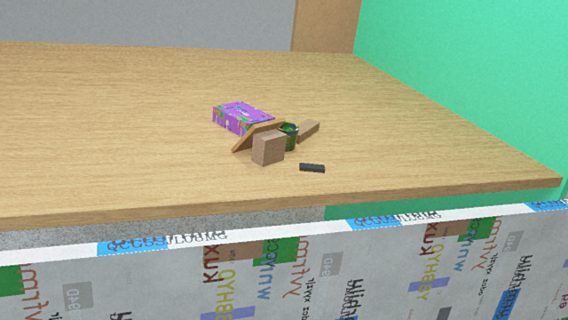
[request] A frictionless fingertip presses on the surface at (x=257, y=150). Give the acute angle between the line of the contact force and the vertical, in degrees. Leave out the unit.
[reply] 90
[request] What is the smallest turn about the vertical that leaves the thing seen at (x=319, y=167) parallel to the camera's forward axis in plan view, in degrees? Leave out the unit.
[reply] 86
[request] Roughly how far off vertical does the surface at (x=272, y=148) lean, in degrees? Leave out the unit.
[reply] 0
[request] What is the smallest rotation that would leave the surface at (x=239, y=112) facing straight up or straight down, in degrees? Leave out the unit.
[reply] 0
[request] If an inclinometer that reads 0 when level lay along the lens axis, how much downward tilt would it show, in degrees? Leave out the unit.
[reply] 26
